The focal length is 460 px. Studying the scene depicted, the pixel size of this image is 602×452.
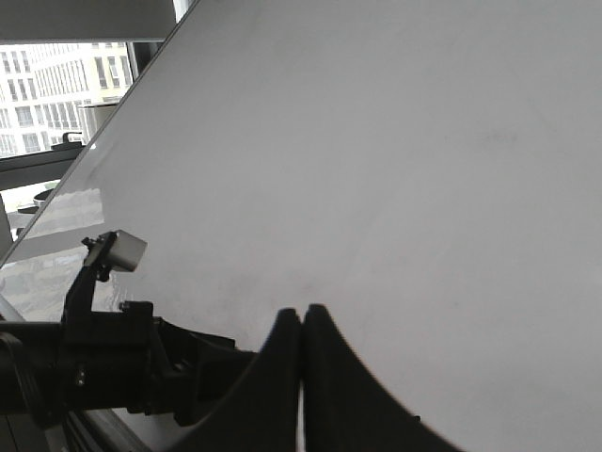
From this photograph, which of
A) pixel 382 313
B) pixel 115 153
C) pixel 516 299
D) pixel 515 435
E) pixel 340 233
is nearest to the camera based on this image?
pixel 515 435

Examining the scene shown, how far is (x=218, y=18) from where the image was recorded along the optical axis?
87.7 cm

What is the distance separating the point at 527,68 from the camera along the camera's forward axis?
0.382m

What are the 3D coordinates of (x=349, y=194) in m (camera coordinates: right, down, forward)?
(0.041, -0.020, 0.423)

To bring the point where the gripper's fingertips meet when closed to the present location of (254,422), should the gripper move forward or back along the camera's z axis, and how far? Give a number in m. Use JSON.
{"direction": "back", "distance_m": 0.050}

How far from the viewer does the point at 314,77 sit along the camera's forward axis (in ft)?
1.854

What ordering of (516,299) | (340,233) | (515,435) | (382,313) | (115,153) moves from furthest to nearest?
1. (115,153)
2. (340,233)
3. (382,313)
4. (516,299)
5. (515,435)

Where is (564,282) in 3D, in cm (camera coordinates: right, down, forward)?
(15.6, 4.0, 27.9)

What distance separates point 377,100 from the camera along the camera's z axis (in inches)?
18.58

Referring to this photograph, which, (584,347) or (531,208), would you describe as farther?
(531,208)

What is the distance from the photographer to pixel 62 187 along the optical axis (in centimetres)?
86.2

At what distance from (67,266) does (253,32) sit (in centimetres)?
45.8

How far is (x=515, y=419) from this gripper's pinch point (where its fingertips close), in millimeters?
201

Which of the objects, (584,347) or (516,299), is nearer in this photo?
(584,347)

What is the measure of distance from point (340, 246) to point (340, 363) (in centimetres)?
31.1

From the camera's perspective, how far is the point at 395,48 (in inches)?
19.80

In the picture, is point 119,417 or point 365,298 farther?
point 119,417

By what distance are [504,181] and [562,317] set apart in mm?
108

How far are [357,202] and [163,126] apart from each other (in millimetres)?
456

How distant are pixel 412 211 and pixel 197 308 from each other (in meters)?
0.235

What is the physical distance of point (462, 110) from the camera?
1.303ft

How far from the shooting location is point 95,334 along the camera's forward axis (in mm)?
307

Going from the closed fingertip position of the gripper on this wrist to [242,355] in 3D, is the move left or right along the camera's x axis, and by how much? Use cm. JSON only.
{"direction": "left", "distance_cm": 4.8}

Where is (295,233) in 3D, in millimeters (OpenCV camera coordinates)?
(-9, 16, 437)

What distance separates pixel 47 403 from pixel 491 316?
0.278 meters

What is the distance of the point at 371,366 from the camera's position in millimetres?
325

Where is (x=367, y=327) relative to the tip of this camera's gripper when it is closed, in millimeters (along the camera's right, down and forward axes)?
(46, 50, 224)
